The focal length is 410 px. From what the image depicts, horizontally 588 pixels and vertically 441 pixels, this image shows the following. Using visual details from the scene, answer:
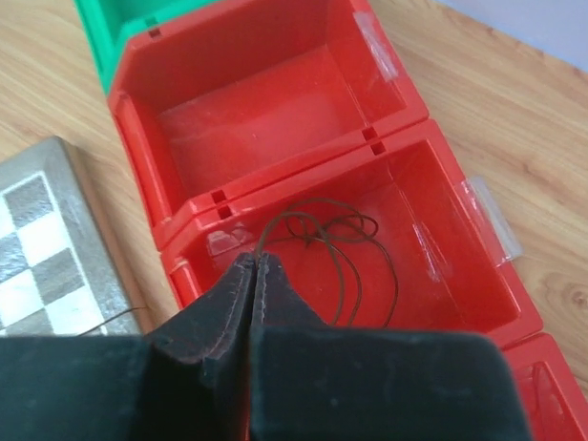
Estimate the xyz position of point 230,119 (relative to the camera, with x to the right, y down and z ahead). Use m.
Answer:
(-0.049, -0.077, 0.309)

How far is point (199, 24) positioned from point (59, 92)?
6.19 inches

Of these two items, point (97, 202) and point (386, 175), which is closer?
point (386, 175)

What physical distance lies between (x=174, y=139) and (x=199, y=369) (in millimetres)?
283

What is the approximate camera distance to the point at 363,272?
28.5 cm

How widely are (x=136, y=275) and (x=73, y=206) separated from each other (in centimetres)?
6.5

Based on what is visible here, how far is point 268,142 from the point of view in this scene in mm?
305

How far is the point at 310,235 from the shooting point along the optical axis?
28.8 cm

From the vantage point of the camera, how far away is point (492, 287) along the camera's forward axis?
8.68 inches

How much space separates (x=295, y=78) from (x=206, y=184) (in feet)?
0.348

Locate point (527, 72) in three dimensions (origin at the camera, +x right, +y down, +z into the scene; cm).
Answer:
(17.3, -11.1, 31.2)

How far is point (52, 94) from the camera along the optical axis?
0.321 metres

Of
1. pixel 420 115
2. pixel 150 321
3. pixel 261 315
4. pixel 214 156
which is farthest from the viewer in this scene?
pixel 214 156

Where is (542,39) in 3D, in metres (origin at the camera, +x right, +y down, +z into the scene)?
(0.181, -0.132, 0.306)

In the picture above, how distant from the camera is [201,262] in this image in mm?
263

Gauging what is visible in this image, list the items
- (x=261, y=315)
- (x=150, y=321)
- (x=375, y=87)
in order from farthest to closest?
(x=150, y=321) > (x=375, y=87) > (x=261, y=315)

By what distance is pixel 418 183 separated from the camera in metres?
0.259

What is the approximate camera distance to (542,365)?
20.1cm

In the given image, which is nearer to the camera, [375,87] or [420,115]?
[420,115]

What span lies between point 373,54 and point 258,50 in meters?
0.095

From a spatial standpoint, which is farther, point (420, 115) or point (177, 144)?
point (177, 144)

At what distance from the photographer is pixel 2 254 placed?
272 millimetres

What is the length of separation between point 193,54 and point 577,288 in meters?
0.299
